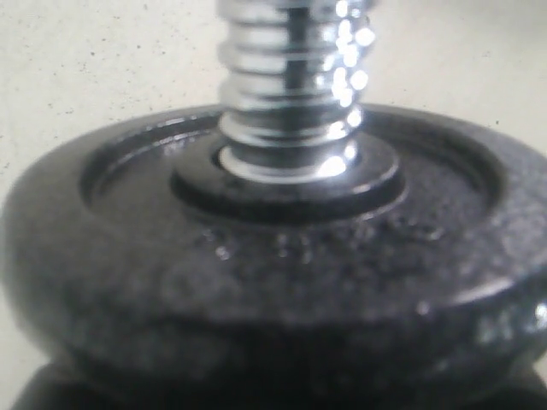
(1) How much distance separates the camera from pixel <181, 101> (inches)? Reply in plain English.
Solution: The z-distance from the camera to pixel <181, 101> is 7.8 in.
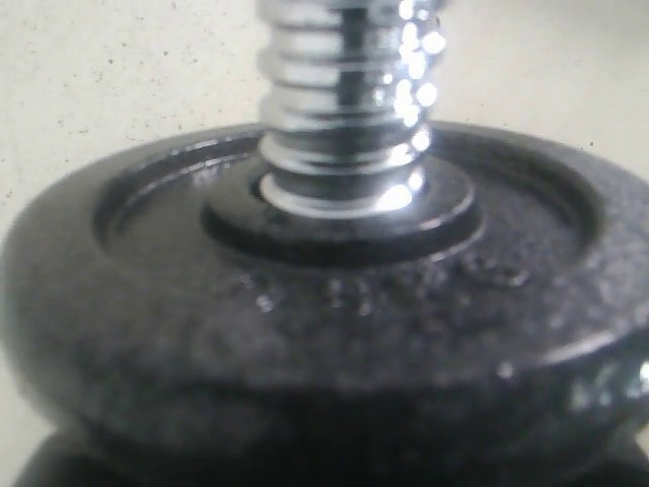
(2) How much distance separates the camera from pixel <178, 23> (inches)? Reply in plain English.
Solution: The z-distance from the camera to pixel <178, 23> is 7.6 in.
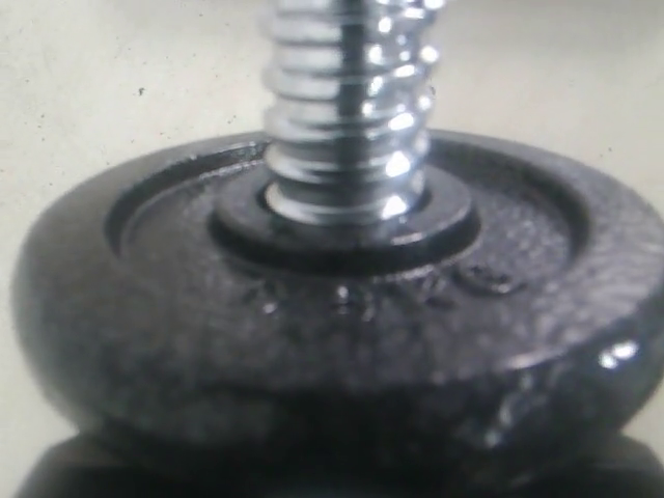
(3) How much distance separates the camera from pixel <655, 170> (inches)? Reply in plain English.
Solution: The z-distance from the camera to pixel <655, 170> is 9.4 in.
